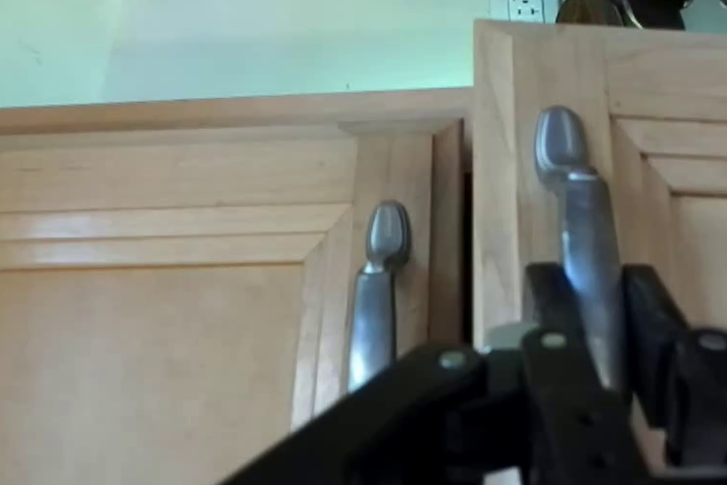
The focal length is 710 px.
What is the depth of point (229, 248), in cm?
25.8
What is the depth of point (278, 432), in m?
0.235
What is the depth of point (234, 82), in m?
0.693
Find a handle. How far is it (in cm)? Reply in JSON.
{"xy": [567, 174], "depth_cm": 18.6}
